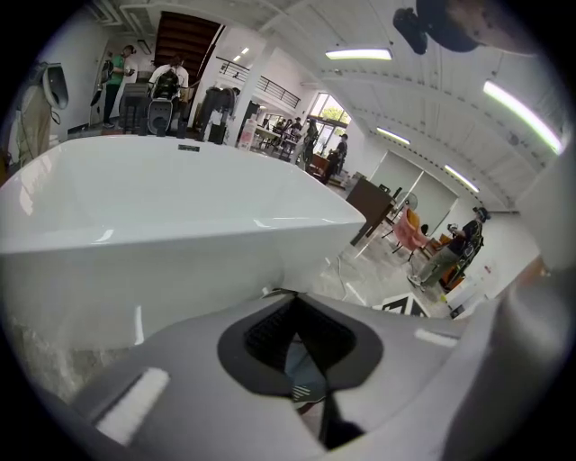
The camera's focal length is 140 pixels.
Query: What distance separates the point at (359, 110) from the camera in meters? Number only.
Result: 3.28
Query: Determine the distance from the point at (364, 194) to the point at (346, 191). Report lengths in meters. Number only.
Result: 4.45
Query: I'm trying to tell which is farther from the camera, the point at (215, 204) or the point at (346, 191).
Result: point at (346, 191)
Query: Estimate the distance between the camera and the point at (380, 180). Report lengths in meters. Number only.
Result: 4.86
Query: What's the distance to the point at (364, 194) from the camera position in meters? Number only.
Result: 1.44
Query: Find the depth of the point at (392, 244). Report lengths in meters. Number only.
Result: 2.55
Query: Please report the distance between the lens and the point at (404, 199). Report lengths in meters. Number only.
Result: 4.11
